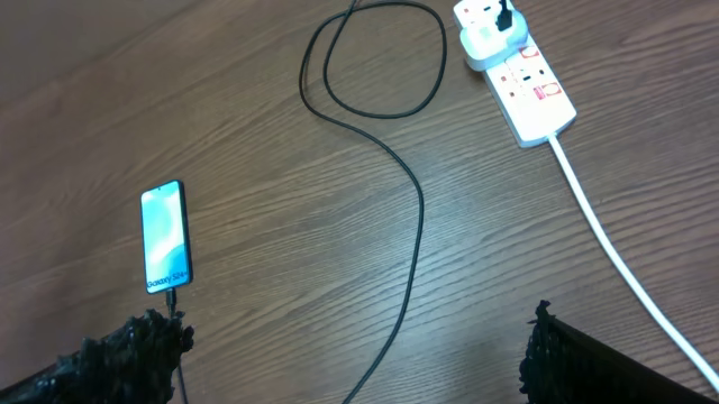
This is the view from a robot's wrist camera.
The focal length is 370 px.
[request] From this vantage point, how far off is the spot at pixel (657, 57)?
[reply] approx. 39.7 cm
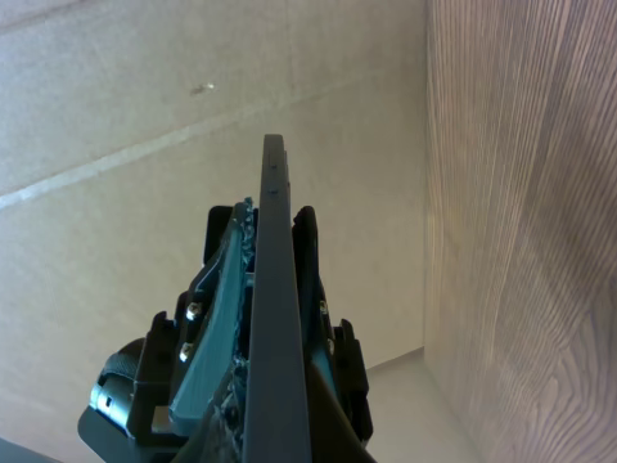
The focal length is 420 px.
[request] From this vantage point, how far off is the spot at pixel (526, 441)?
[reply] approx. 59.6 cm
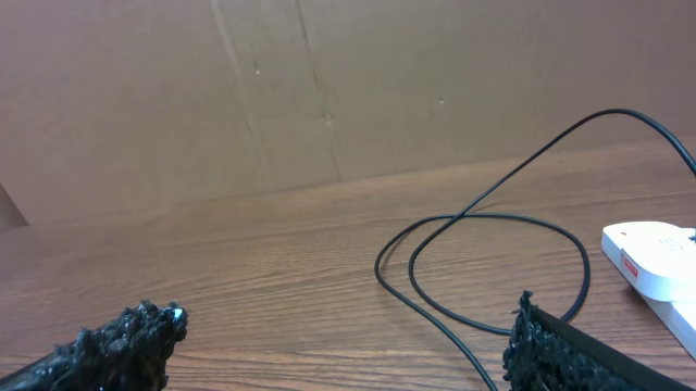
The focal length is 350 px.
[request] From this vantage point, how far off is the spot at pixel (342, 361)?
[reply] approx. 30.6 cm
